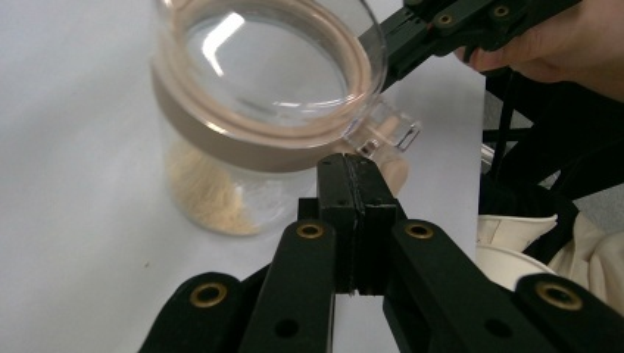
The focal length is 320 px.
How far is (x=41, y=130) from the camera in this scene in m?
0.16

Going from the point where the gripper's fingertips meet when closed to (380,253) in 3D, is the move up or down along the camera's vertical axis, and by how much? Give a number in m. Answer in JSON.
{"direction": "down", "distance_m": 0.018}

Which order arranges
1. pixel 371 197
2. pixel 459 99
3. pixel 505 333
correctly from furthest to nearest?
1. pixel 459 99
2. pixel 371 197
3. pixel 505 333

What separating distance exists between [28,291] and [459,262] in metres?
0.17

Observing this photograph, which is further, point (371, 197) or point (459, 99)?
point (459, 99)

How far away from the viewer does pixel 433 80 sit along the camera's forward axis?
0.31 m

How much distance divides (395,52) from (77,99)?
172mm

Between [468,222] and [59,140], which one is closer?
[59,140]

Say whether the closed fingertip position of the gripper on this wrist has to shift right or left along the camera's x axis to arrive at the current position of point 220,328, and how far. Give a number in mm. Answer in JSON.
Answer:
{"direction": "left", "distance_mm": 25}

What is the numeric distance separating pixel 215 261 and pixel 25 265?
3.07 inches

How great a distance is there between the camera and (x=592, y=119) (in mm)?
335

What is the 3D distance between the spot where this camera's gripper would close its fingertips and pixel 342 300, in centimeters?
9.3

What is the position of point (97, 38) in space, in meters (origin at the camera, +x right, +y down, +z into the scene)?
(-0.135, -0.087, 0.199)

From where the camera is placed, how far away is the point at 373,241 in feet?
0.27

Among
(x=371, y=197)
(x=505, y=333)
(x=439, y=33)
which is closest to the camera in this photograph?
(x=505, y=333)

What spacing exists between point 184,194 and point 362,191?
0.12 m

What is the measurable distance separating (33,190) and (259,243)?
0.11 meters

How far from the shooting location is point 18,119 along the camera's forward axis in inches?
6.35

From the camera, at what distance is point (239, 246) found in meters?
0.17

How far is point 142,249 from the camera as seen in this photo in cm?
15.4

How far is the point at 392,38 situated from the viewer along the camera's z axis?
0.476 feet

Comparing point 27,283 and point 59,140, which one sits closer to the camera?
point 27,283

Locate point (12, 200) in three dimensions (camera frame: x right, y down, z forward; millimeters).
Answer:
(-136, 11, 144)

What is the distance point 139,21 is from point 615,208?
2.01m

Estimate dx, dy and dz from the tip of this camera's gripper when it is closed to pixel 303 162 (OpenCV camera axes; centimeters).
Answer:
(-1.3, -0.7, 0.3)

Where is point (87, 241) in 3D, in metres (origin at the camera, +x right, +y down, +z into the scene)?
(-0.104, 0.030, 0.147)

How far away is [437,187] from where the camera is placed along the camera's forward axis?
0.799ft
